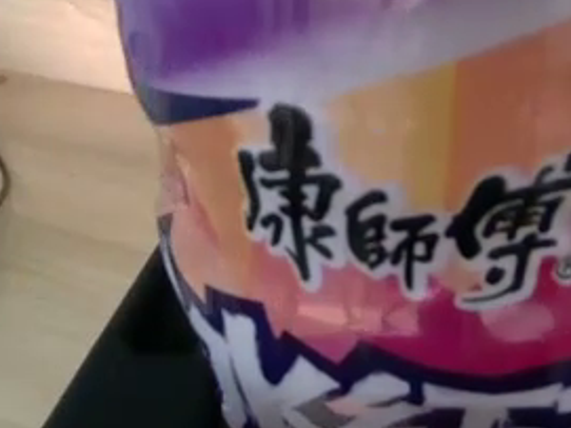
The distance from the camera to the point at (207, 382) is 8 centimeters.
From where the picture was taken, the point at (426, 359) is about 6 centimeters away.
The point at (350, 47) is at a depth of 5 centimeters.
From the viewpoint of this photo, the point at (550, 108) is 5 centimeters away.
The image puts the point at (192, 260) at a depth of 7 centimeters.
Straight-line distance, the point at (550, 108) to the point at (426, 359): 3 centimeters.
